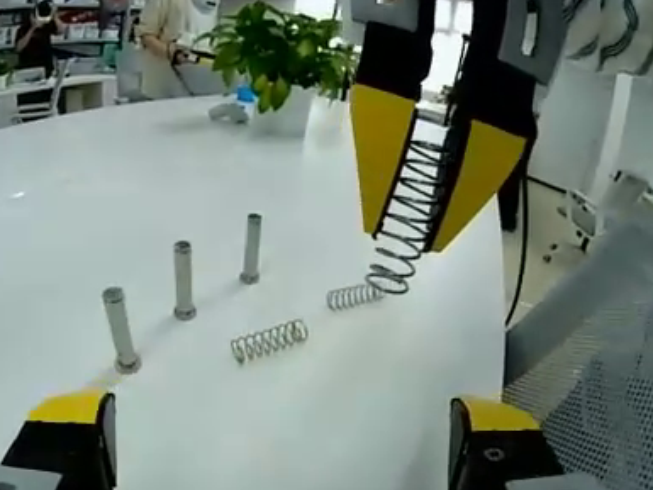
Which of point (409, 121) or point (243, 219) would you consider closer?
point (409, 121)

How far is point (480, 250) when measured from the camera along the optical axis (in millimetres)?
444

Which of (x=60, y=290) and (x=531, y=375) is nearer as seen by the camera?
(x=60, y=290)

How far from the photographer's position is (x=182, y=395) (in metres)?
0.184

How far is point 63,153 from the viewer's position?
52.5 cm

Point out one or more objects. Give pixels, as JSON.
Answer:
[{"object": "spring", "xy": [413, 212]}]

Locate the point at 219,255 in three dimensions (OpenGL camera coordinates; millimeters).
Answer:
(-100, -10, -325)

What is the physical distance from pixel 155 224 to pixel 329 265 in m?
0.191

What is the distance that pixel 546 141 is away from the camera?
4595 millimetres

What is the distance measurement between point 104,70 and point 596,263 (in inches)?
183.71

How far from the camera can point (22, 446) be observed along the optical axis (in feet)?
0.178

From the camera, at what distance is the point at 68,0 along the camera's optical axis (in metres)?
3.682

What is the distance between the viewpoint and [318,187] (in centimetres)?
54.1

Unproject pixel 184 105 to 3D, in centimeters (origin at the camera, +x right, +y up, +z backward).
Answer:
(-49.1, 48.8, -111.7)

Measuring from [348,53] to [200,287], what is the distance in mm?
688

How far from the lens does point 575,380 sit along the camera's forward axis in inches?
8.23

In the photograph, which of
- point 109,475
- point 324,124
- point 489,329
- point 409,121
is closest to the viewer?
point 109,475

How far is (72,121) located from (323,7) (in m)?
5.740
